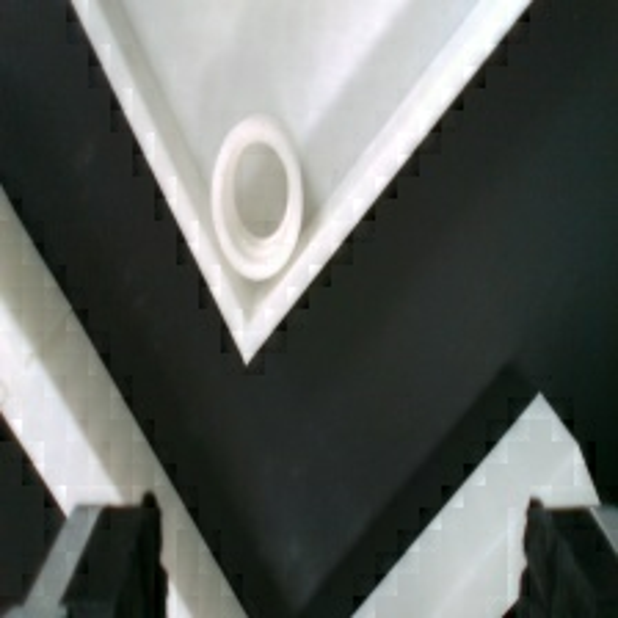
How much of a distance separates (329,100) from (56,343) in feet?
0.396

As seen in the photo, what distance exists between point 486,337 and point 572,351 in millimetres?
40

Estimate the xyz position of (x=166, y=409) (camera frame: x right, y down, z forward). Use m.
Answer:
(-0.066, 0.027, 0.196)

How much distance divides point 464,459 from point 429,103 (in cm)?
10.2

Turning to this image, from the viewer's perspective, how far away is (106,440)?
0.174m

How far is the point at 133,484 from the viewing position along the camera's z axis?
179mm

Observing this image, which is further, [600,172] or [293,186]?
[600,172]

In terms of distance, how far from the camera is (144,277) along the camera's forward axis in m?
0.186

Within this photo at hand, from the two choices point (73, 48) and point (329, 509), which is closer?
point (73, 48)

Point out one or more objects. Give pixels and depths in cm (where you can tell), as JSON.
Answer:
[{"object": "tray", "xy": [387, 111], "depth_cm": 17.8}, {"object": "round white ring", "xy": [257, 200]}]

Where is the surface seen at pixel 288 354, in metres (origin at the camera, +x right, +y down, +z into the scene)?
(-0.011, 0.013, 0.195)

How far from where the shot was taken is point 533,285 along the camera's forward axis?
19.4 cm

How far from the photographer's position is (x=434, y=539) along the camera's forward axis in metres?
0.201

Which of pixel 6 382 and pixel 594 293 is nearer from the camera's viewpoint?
pixel 6 382

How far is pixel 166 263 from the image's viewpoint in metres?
0.185

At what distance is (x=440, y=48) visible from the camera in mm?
175

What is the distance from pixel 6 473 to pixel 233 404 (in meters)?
0.105

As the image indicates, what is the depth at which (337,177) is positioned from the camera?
0.181 m
